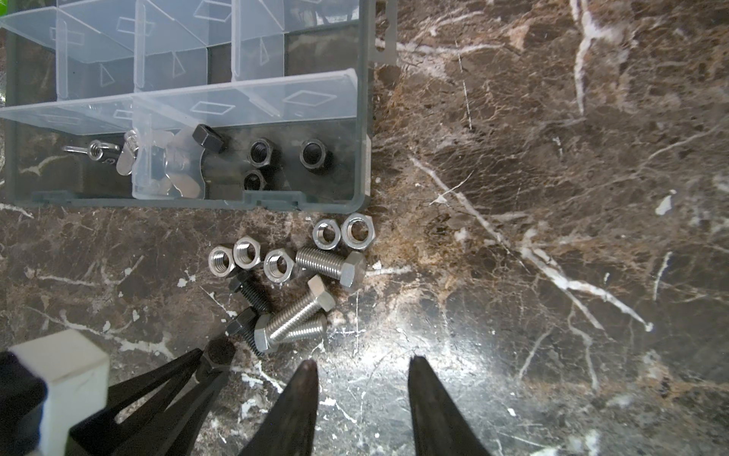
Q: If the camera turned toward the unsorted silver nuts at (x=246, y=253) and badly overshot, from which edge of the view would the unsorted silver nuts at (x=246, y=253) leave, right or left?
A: right
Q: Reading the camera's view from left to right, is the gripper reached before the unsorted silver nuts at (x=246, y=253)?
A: no
